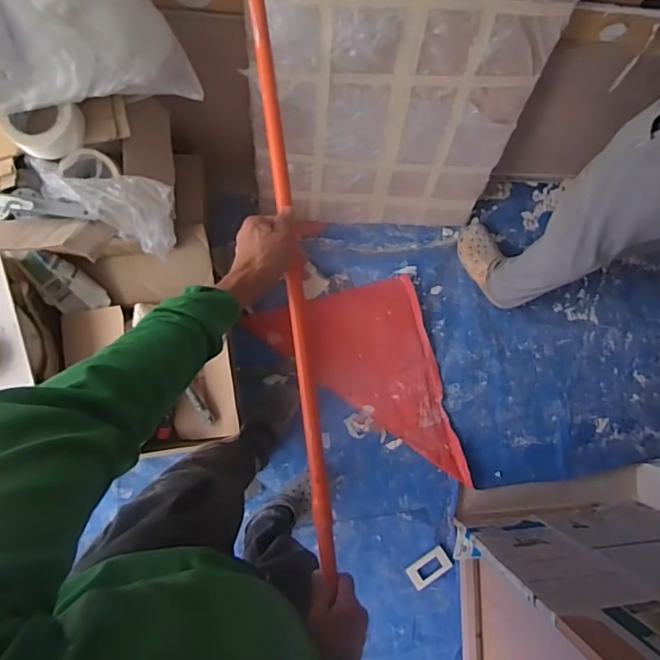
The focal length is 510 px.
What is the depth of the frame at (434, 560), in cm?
145.1
